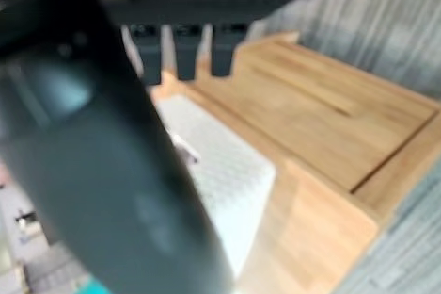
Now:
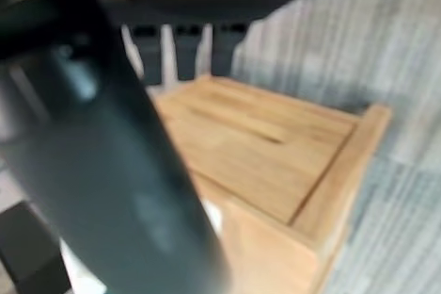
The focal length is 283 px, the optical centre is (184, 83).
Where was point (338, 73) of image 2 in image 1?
[428, 54]
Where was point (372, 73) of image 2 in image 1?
out of view
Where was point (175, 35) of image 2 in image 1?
on the gripper
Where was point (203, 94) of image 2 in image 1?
[267, 55]
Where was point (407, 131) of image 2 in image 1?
out of view
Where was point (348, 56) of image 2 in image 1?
out of view
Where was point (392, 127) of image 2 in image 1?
out of view
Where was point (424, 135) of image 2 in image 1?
out of view
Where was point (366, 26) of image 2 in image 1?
out of view
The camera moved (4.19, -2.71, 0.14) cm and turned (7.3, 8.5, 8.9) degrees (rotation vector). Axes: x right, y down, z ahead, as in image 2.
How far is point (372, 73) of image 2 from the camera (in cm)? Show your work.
Match in image 1: out of view, so can't triangulate
Depth by eye ≈ 59.2 cm
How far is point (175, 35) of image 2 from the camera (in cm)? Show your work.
Match in image 1: it moves with the camera, so can't triangulate
Depth by eye ≈ 12.8 cm
